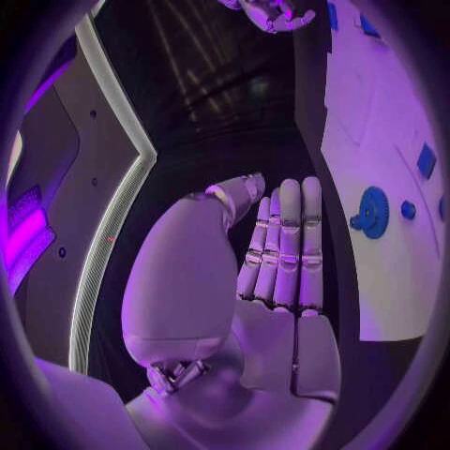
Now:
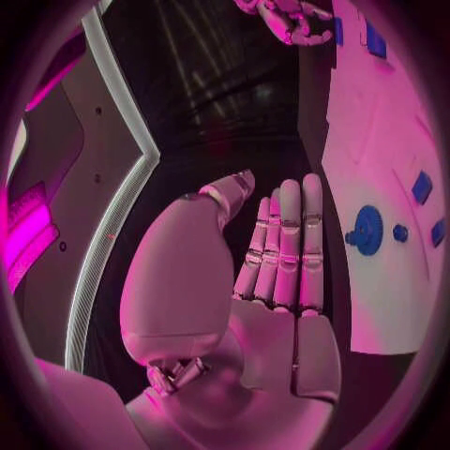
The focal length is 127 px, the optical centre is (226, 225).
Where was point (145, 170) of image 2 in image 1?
[142, 170]
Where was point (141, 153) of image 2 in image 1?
[137, 153]
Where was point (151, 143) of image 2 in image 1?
[147, 143]
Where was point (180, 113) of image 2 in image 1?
[175, 111]
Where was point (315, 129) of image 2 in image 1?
[313, 117]
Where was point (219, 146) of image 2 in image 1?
[216, 142]
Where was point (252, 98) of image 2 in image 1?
[248, 92]
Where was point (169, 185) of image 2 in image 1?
[166, 183]
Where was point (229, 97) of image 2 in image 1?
[224, 92]
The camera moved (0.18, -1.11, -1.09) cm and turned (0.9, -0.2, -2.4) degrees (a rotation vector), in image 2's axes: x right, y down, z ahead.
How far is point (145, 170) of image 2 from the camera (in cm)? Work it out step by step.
Match in image 1: (142, 170)
Lens distortion: too large to triangulate
Depth by eye ≈ 135.2 cm
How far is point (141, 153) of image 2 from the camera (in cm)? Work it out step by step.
Match in image 1: (137, 153)
Lens distortion: too large to triangulate
Depth by eye ≈ 130.2 cm
